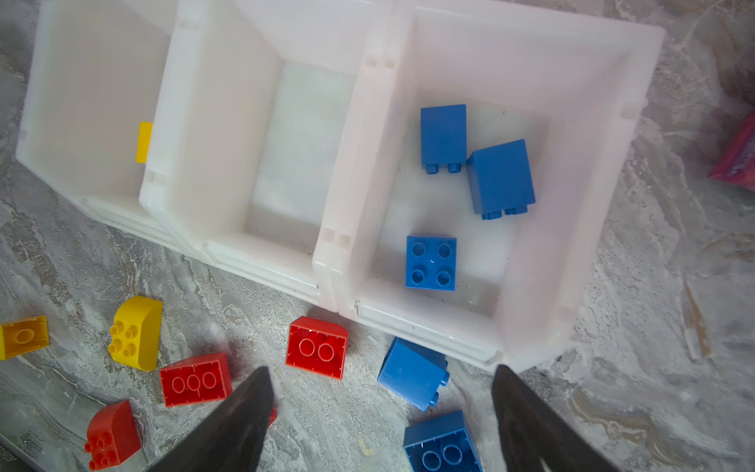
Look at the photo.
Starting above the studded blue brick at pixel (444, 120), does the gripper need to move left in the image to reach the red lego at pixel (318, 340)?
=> yes
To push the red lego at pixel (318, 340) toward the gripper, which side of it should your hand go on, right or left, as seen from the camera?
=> left
